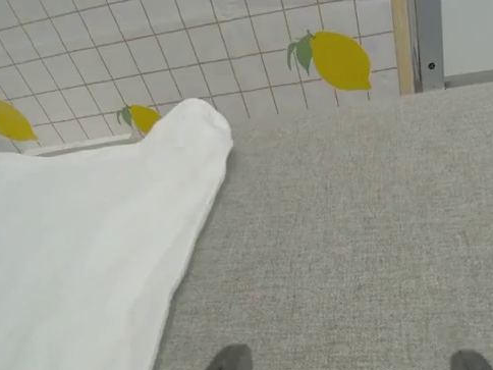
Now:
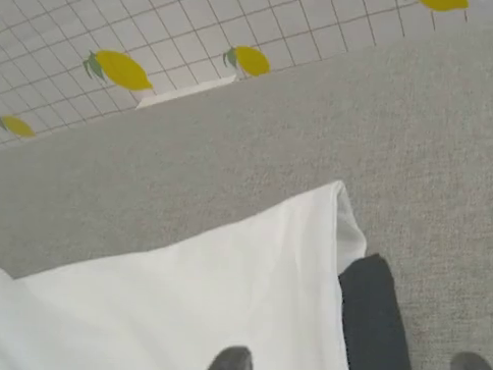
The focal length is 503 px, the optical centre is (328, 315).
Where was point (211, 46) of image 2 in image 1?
[103, 102]
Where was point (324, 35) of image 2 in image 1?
[225, 102]
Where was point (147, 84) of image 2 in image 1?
[31, 135]
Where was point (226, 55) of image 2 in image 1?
[120, 113]
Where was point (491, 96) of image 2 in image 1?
[354, 194]
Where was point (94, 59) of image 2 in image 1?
out of view
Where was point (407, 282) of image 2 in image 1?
out of view
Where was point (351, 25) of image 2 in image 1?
[254, 95]
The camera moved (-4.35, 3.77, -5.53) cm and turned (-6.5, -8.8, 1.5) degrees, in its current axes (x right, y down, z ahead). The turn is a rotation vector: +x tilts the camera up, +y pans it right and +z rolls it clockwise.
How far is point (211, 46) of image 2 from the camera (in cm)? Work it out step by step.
Match in image 1: (103, 102)
Lens distortion: small
Corrected for the turn = (103, 102) rotated by (6.5, 8.8, -1.5) degrees = (175, 51)
Shift in x = 175 − 211 = -36 px
Pixels from centre = 175 − 328 = -153 px
Depth = (focal length × move right − pixels from centre × move ahead) / shift = (503 × (-4.35) − (-153) × (-5.53)) / (-36) = (-2188.05 − 846.09) / (-36) = -3034.14 / (-36) = 84.3 cm
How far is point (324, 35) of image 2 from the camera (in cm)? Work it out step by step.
Match in image 1: (225, 102)
Lens distortion: small
Corrected for the turn = (225, 102) rotated by (6.5, 8.8, -1.5) degrees = (294, 38)
Shift in x = 294 − 324 = -30 px
Pixels from centre = 294 − 328 = -34 px
Depth = (focal length × move right − pixels from centre × move ahead) / shift = (503 × (-4.35) − (-34) × (-5.53)) / (-30) = (-2188.05 − 188.02) / (-30) = -2376.07 / (-30) = 79.2 cm
